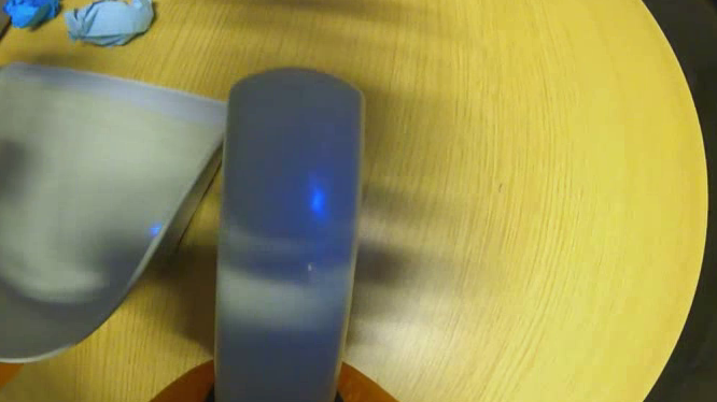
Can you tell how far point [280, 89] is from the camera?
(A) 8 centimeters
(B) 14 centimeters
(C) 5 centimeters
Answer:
(A)
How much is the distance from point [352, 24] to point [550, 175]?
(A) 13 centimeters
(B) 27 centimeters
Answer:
(A)
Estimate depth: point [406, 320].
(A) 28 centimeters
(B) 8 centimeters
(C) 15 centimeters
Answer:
(C)
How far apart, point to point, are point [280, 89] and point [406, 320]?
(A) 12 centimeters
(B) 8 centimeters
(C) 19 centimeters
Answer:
(A)
